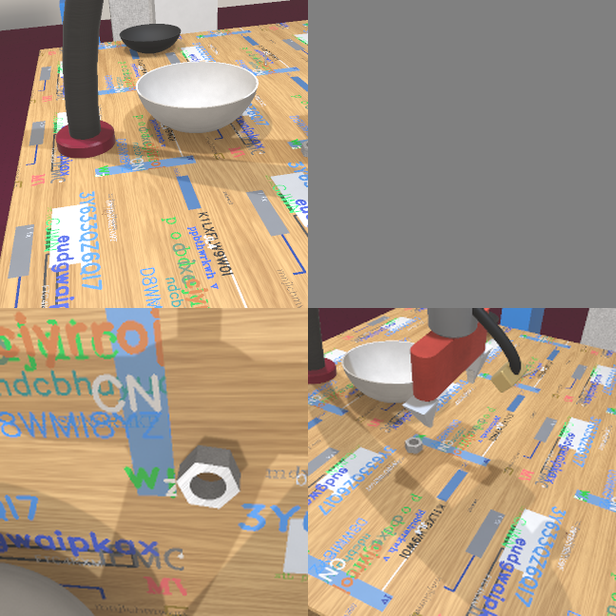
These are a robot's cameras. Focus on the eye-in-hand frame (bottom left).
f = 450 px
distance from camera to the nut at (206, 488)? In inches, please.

8.6

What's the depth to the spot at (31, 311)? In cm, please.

18.4

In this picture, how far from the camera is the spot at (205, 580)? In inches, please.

10.7

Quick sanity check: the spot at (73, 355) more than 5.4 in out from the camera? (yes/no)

yes

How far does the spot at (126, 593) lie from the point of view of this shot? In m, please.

0.295

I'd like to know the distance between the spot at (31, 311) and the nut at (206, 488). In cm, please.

11.0

